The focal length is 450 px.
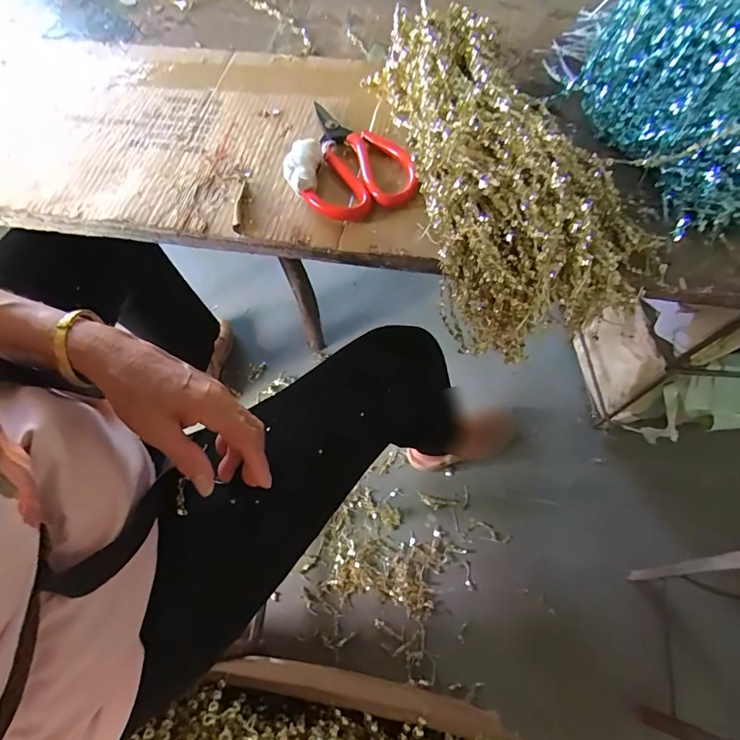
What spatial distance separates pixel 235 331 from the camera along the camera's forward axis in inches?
40.80

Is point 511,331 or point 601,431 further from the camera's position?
point 601,431

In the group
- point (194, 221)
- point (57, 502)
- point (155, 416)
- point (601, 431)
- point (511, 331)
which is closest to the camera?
point (57, 502)

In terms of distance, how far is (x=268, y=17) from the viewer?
1.908 ft

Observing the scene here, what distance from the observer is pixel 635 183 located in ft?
1.453

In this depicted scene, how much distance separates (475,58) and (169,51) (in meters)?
0.377

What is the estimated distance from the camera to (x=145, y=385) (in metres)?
0.304

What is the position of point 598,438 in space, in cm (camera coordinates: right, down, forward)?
(45.7, 13.7, 89.2)

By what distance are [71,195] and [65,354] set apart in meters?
0.233

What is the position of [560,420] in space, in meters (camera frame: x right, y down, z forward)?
(0.396, 0.105, 0.929)

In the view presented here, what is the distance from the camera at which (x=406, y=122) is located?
45.8 centimetres

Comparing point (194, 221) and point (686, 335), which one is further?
point (686, 335)

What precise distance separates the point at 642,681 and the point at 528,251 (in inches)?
33.62

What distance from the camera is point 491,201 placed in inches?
14.49

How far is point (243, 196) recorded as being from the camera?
436mm

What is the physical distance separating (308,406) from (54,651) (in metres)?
0.289

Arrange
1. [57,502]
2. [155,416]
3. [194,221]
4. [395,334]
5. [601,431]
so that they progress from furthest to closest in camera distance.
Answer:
[601,431] > [395,334] > [194,221] > [155,416] > [57,502]

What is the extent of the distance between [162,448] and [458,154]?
321 mm

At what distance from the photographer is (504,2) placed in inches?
22.56

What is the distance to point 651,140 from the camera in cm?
41.5

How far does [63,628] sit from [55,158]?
1.478ft

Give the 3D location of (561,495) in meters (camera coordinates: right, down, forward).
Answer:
(0.380, 0.249, 0.886)

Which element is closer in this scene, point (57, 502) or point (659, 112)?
point (57, 502)
